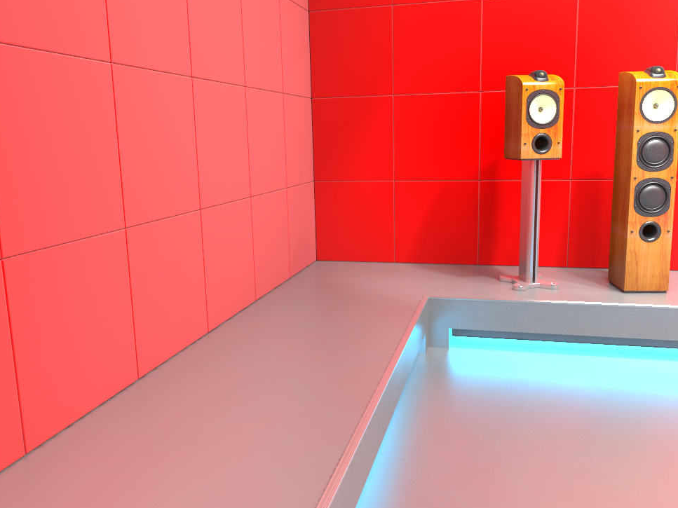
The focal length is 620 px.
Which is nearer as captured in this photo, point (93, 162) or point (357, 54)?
point (93, 162)

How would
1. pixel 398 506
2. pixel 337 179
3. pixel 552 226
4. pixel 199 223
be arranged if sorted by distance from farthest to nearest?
pixel 337 179 → pixel 552 226 → pixel 199 223 → pixel 398 506

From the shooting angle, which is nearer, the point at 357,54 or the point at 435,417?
the point at 435,417

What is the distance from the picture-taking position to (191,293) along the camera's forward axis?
2366 millimetres

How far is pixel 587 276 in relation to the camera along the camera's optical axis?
10.9ft

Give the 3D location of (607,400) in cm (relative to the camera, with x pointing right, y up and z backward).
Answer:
(103, -56, -238)

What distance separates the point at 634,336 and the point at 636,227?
0.52m

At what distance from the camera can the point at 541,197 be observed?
11.5 feet

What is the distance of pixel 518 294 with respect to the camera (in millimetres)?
2988

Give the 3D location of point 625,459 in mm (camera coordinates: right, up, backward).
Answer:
(898, -645, -1950)

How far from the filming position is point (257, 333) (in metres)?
2.49

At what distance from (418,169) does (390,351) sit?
1.68 m

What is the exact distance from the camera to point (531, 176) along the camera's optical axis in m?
3.03

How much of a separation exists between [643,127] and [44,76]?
246 centimetres

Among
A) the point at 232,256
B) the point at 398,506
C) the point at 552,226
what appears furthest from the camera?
the point at 552,226

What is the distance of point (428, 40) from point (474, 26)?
26cm

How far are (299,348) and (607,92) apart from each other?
2.25 meters

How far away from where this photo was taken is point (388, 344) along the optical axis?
232 cm

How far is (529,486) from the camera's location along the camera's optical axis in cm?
182

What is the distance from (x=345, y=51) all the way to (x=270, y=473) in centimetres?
278

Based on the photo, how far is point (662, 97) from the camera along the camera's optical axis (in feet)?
9.17

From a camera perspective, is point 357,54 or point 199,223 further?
point 357,54

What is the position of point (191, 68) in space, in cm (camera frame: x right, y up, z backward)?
(-55, 70, -233)
